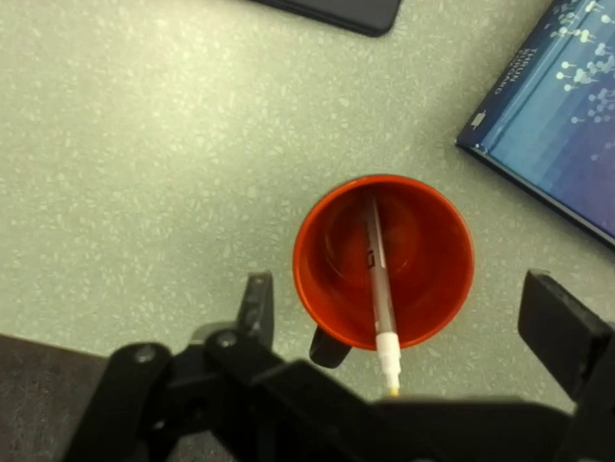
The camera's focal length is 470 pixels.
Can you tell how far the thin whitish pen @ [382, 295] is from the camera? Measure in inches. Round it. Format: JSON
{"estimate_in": 10}
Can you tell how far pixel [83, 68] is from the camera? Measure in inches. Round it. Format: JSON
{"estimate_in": 12}
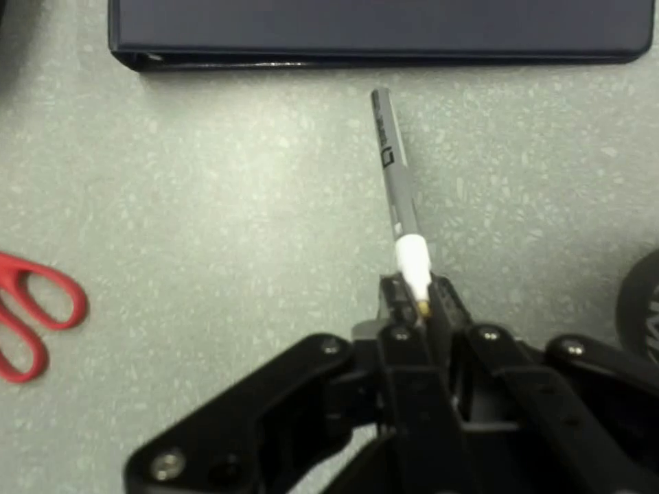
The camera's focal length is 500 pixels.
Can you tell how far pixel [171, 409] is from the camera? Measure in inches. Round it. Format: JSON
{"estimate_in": 11}
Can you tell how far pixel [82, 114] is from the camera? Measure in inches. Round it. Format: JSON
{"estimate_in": 11}
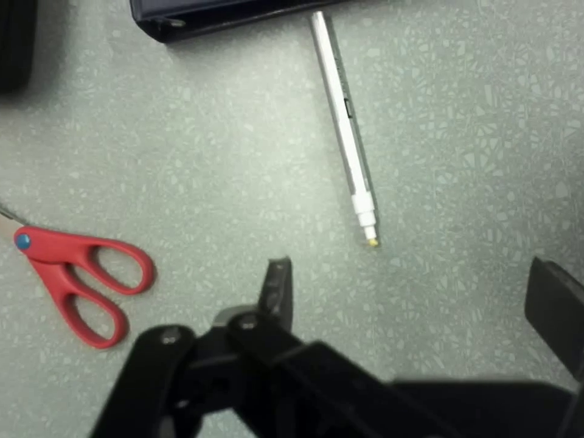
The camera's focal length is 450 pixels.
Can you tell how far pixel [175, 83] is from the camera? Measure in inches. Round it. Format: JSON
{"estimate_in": 11}
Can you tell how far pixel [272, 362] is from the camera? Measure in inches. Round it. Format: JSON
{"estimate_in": 4}
